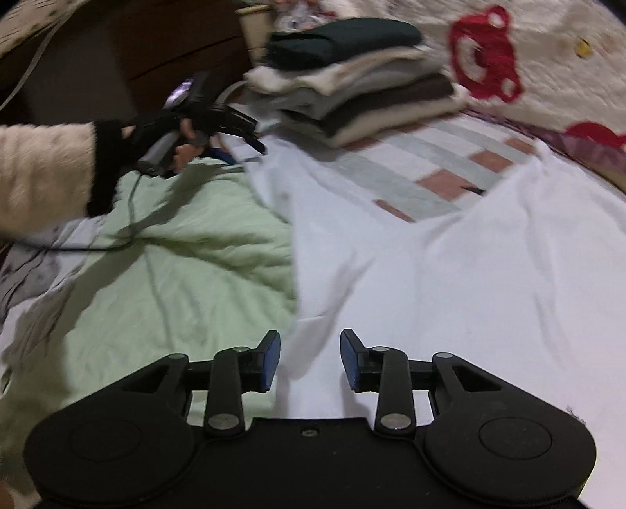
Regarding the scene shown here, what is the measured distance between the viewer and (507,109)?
1.538 feet

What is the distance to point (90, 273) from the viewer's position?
1.186 feet

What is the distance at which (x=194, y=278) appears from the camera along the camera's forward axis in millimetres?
299

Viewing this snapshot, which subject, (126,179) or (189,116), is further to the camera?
(126,179)

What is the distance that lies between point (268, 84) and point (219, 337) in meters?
0.455

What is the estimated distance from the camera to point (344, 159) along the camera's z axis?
419mm

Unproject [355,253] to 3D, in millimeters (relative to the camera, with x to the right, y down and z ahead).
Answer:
(43, -15, 263)

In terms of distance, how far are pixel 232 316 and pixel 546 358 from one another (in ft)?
0.888

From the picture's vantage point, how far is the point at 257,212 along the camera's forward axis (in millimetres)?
320

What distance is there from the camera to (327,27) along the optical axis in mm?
348

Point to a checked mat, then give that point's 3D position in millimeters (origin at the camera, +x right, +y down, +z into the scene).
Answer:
[442, 165], at (192, -150, 364)

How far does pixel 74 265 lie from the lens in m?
0.391

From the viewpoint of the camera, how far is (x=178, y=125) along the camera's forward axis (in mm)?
340

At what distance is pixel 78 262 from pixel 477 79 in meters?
0.933

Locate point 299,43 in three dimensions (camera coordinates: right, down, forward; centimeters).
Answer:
(-1.4, -38.0, 37.9)

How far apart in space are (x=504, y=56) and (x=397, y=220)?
1.770ft

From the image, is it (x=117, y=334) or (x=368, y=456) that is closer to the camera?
(x=368, y=456)

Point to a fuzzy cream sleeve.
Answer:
[43,172]

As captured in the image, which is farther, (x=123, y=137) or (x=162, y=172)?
(x=162, y=172)

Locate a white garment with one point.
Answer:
(450, 274)

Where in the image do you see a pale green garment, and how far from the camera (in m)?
(188, 282), 0.298 m
